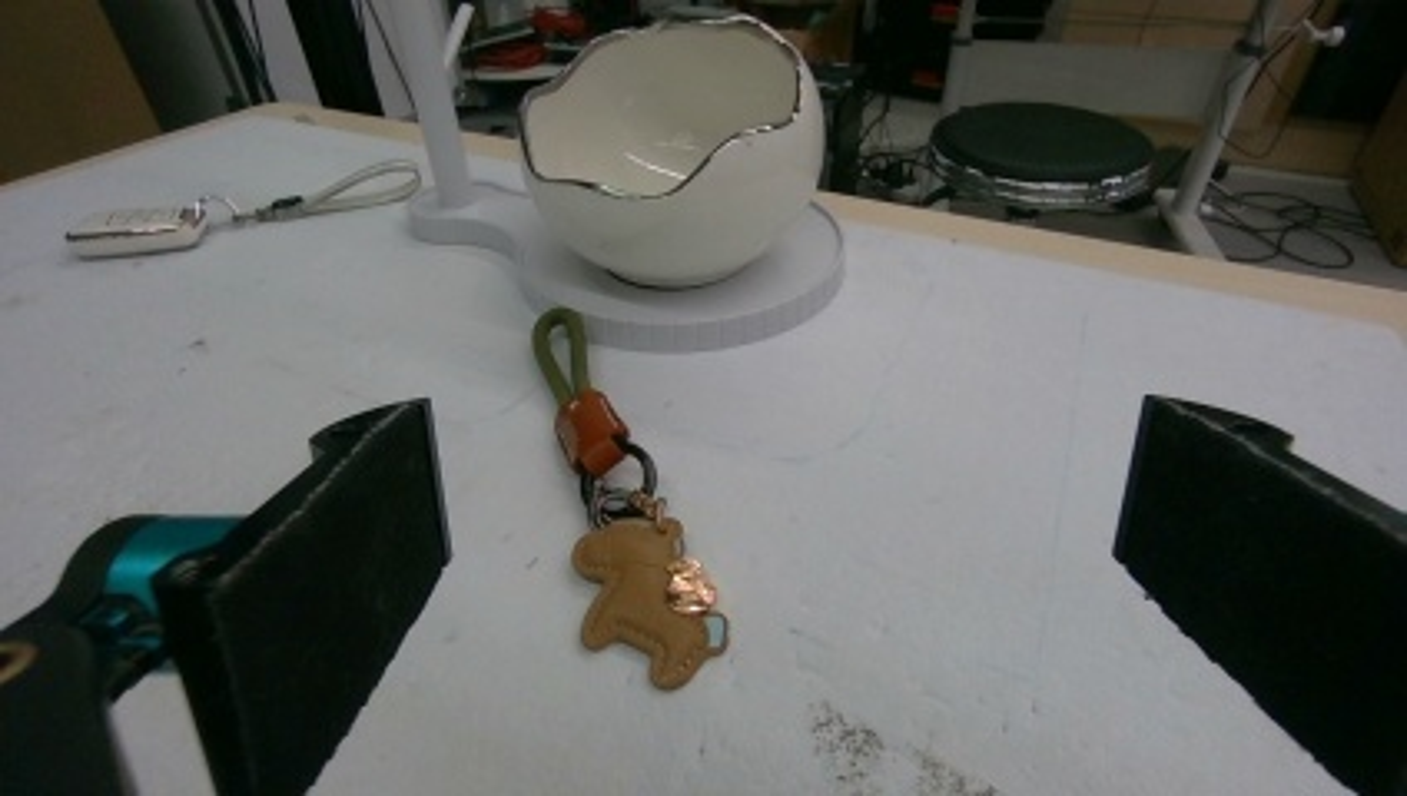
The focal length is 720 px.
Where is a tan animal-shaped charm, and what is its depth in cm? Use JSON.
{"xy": [652, 615], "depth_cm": 20.6}
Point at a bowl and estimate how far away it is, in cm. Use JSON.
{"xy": [671, 131], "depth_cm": 36.9}
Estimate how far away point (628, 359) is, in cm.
31.4
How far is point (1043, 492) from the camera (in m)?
0.25
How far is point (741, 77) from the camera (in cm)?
33.3
